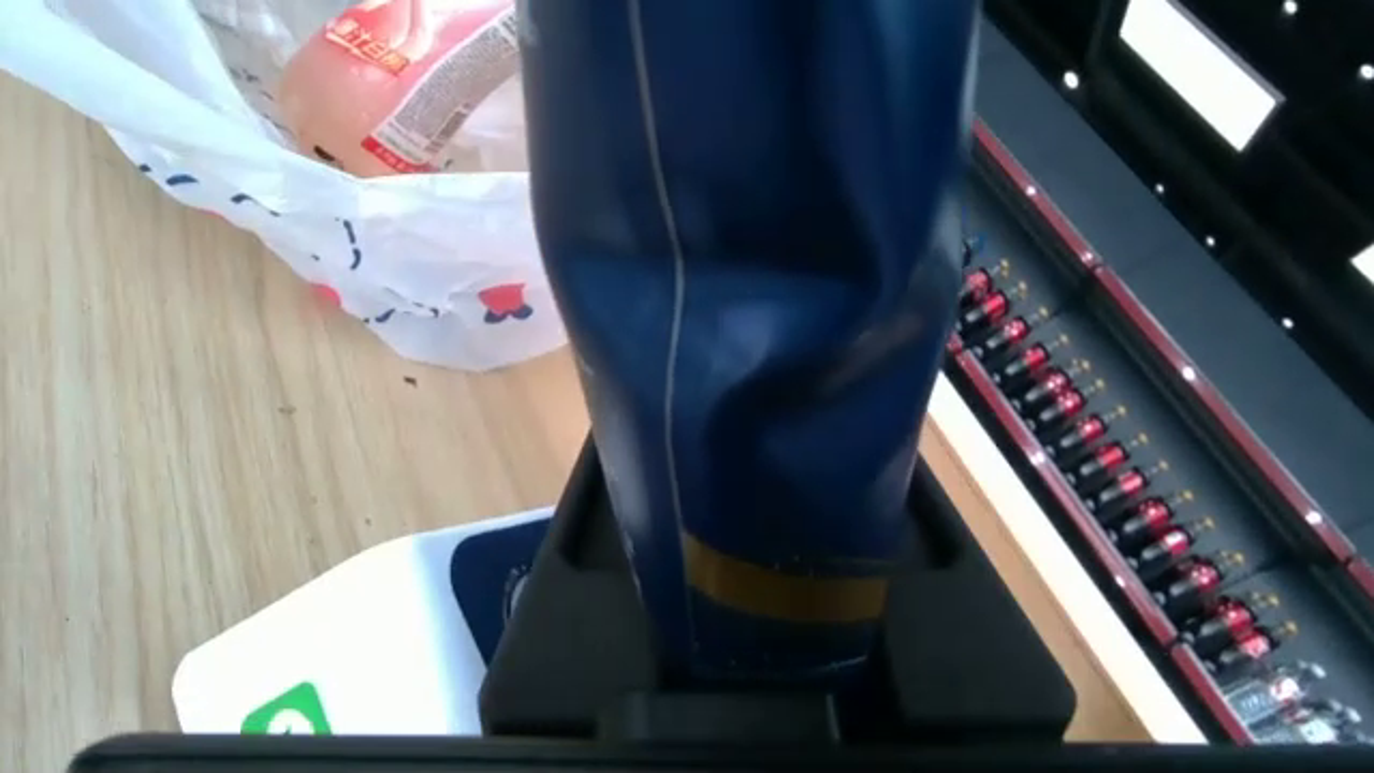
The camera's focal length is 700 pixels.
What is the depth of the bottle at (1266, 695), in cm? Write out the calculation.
Actual size ≈ 28.1 cm
Edge pixels: (1235, 711), (1322, 667)
Size in the image = √((1322 − 1235)² + (711 − 667)²) = 97 px
Depth = focal length × actual size ÷ size in the image = 700 × 28.1 ÷ 97 = 202.8 cm
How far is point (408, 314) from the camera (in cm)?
25.7
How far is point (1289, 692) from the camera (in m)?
2.136
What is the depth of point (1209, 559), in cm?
228.5
